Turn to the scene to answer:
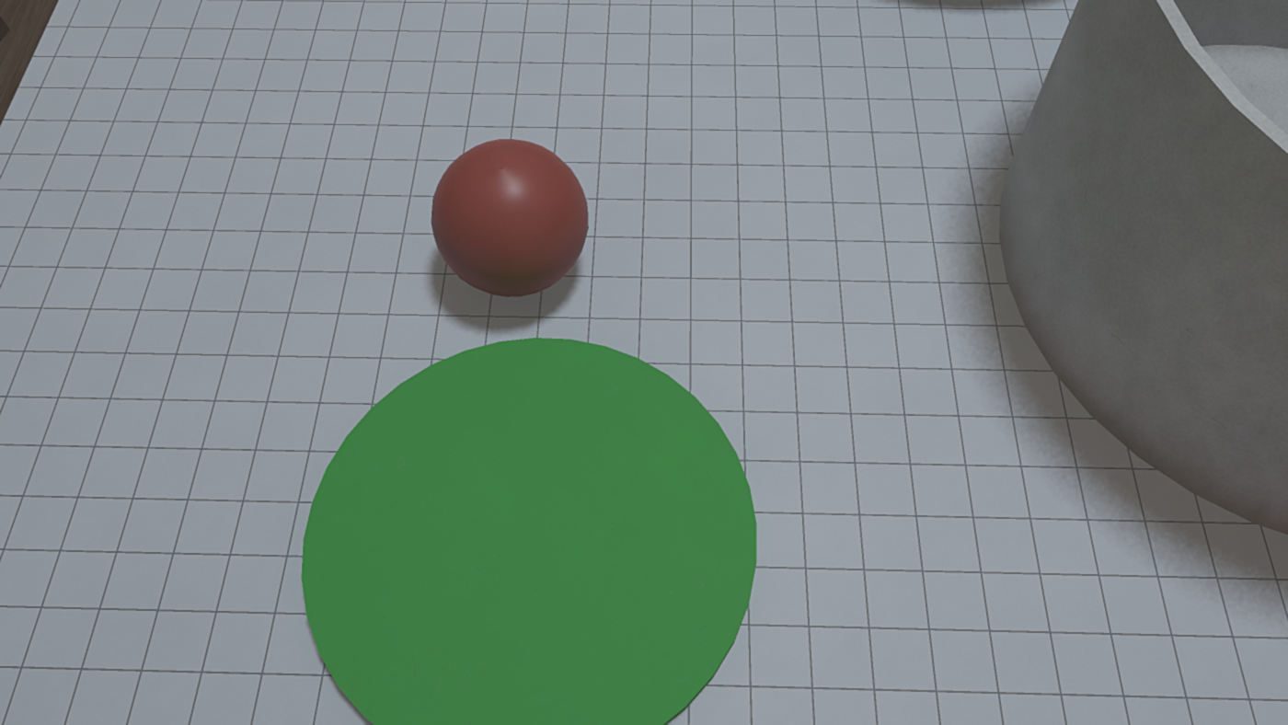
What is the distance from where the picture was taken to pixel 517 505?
0.23 m

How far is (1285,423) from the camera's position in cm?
20.1

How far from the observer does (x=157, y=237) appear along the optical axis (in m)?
0.28

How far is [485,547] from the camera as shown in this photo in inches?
8.94

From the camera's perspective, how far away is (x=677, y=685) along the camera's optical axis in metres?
0.21

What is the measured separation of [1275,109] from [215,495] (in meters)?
0.31

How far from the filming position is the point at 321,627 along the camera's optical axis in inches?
8.59

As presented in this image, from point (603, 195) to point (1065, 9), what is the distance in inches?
6.48

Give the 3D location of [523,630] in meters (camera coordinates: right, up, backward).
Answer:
(-0.026, -0.059, -0.218)

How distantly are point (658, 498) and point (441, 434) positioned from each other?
5.5cm

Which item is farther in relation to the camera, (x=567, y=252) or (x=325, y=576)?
(x=567, y=252)

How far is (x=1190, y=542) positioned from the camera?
0.756 feet

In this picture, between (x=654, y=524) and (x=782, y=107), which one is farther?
(x=782, y=107)

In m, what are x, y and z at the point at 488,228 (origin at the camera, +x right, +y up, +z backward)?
(-0.037, 0.032, -0.235)

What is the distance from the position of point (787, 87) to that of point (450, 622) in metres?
0.18

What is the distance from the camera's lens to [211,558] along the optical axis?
0.23m

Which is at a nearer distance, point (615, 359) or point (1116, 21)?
point (1116, 21)
